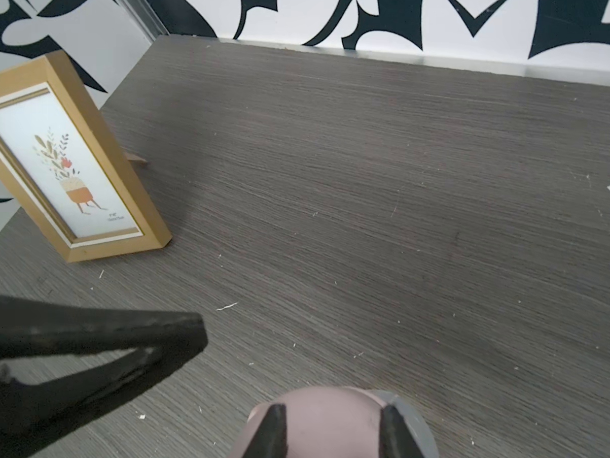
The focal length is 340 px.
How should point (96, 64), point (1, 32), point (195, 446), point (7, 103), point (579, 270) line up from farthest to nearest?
point (96, 64) → point (1, 32) → point (7, 103) → point (195, 446) → point (579, 270)

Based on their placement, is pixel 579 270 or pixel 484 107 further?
pixel 484 107

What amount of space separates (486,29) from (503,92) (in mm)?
68

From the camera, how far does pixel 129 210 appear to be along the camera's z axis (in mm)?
386

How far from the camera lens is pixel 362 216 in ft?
1.115

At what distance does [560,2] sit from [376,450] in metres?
0.391

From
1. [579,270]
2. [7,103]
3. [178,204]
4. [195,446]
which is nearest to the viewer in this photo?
[579,270]

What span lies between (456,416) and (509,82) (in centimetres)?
31.5

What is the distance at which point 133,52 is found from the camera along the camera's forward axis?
69.1 cm

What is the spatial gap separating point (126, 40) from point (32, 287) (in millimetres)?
444

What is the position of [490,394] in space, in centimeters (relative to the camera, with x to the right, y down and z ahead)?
(13.4, 11.1, 23.3)

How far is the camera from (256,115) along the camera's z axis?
477mm

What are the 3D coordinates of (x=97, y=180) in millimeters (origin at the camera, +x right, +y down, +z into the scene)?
(-212, -48, 376)

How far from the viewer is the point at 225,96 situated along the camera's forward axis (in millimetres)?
525

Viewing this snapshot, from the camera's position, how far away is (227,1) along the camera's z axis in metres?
0.535

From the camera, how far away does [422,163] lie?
34.1cm

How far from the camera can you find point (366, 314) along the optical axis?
0.295 metres

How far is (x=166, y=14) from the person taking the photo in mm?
643

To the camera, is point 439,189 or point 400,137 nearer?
point 439,189

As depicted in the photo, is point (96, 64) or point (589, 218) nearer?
point (589, 218)

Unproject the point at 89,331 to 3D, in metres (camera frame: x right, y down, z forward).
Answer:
(-0.057, 0.026, 0.098)

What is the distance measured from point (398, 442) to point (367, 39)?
465 mm

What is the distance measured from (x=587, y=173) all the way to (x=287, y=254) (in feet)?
0.934
